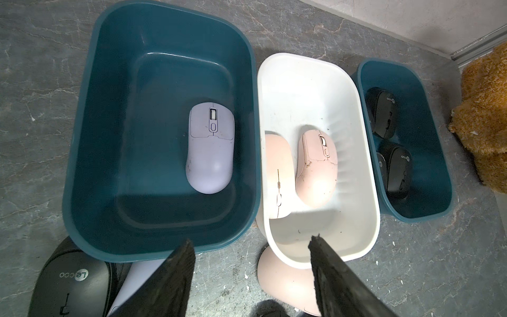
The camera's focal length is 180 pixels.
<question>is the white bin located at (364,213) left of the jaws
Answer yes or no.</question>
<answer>No.</answer>
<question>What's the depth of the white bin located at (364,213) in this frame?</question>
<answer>9.5 inches.</answer>
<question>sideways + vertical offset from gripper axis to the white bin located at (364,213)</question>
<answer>6.0 inches right / 3.6 inches down.</answer>
